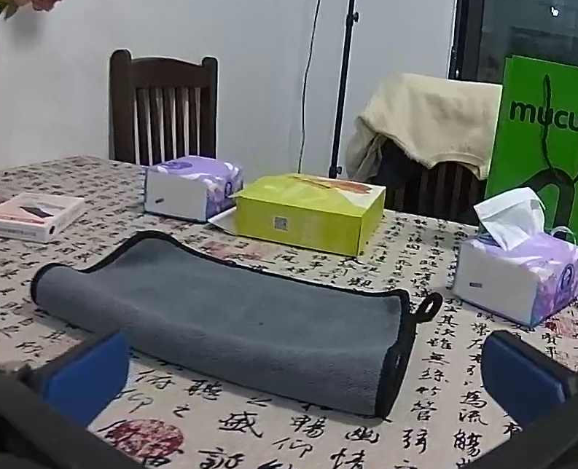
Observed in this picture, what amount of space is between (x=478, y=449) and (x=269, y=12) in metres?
1.756

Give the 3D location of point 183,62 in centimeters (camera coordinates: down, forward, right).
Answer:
(-45.8, 138.2, -28.6)

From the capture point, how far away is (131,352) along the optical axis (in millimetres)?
388

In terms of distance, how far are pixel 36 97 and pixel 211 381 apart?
0.831 meters

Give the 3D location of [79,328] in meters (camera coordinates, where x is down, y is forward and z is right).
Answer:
(0.077, 0.409, -0.169)

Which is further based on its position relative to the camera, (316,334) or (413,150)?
(413,150)

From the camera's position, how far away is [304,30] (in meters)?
2.060

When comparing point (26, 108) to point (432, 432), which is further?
point (26, 108)

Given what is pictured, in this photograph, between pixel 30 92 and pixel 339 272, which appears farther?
pixel 30 92

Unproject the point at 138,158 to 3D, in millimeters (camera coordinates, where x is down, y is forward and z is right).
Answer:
(-179, 1256, -360)

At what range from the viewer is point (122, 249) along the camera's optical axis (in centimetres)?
52.4

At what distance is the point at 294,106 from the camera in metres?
2.094

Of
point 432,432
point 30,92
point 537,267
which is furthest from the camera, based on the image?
point 30,92

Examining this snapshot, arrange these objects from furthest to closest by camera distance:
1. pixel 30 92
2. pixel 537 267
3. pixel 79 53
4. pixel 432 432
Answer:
1. pixel 79 53
2. pixel 30 92
3. pixel 537 267
4. pixel 432 432

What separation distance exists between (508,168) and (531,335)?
28.7 cm

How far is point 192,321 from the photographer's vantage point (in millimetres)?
387

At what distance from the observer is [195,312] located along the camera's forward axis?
436mm

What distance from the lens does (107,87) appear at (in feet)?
3.777

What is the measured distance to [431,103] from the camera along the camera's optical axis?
151.3 centimetres

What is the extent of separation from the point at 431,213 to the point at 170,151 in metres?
0.779

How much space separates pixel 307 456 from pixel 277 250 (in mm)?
366

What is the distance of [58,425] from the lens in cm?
7.0

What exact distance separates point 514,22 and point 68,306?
7.039 feet
